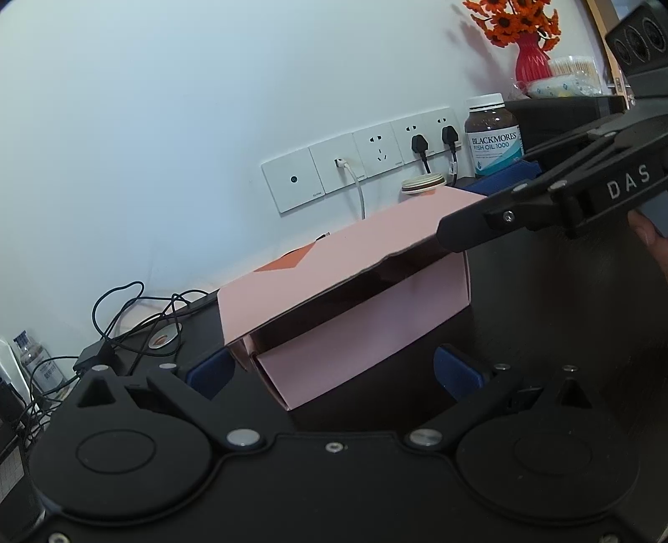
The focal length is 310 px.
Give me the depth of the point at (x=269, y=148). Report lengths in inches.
Around 18.9 in.
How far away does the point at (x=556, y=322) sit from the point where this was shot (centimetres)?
Around 18.8 cm.
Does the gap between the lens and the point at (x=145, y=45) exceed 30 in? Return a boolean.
False
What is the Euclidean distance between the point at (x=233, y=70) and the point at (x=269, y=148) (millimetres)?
Around 157 mm.
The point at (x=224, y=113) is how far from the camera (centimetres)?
Around 43.9 cm.
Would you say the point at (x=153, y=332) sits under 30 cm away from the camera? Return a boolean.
False
